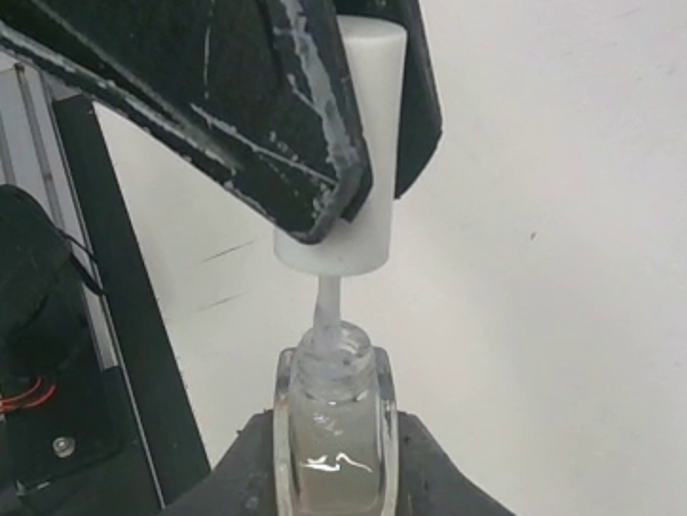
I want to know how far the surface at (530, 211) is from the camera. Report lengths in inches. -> I'd say 22.0 in.
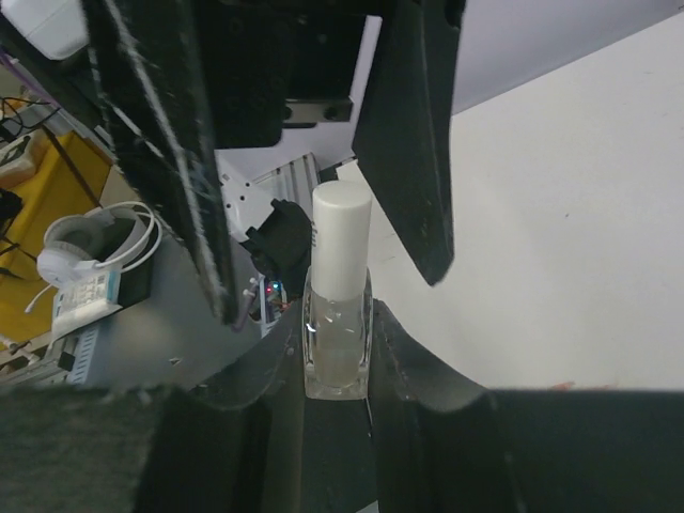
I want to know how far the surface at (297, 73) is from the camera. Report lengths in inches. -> I'd say 6.3 in.
